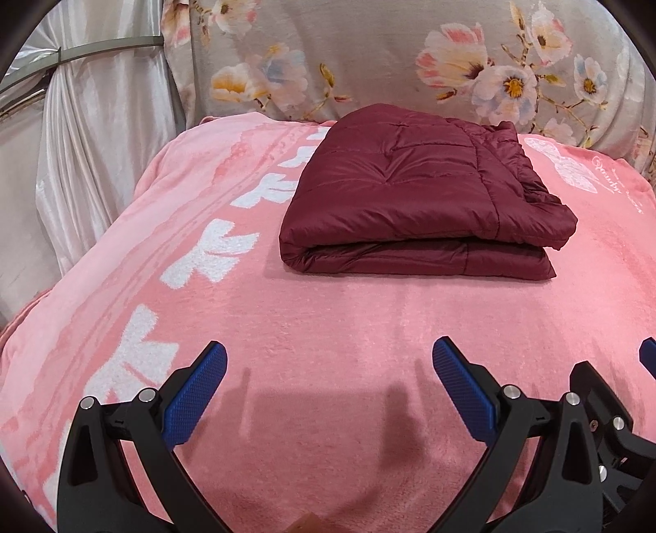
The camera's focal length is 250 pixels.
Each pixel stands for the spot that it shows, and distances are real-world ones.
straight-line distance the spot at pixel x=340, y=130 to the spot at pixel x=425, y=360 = 11 inches.
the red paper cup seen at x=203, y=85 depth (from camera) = No red paper cup in this image.
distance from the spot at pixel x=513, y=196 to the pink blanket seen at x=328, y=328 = 7 inches.
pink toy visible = No.
